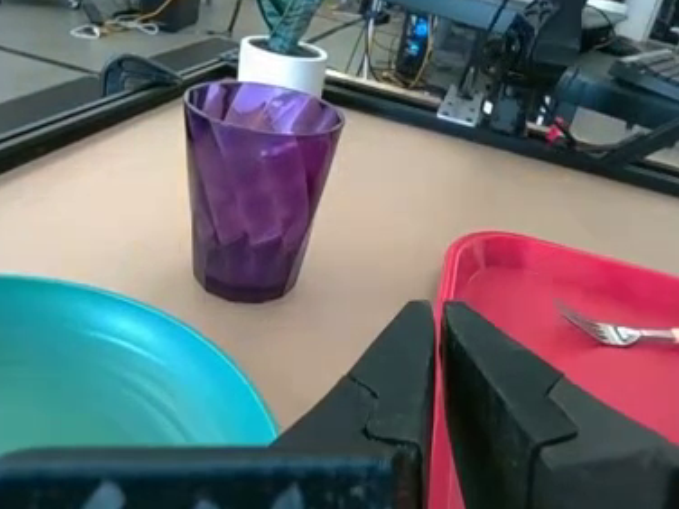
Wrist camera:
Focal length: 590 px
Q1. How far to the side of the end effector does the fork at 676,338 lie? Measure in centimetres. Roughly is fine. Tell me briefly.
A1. Roughly 20 cm to the right for the fork at 676,338.

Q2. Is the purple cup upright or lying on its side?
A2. The purple cup is upright.

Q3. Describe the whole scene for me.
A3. A tan table holds a teal dish, a purple cup and a pinkish-red tray with a fork on it. Dark gripper fingers reach in from the bottom of the view. Behind the table there are cables and other equipment on a grey floor.

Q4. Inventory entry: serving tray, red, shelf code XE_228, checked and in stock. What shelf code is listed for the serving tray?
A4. XE_228

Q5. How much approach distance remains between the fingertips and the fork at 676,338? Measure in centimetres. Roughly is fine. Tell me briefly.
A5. Approx. 27 cm.

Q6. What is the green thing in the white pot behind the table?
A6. A plant

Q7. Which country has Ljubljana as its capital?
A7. Slovenia

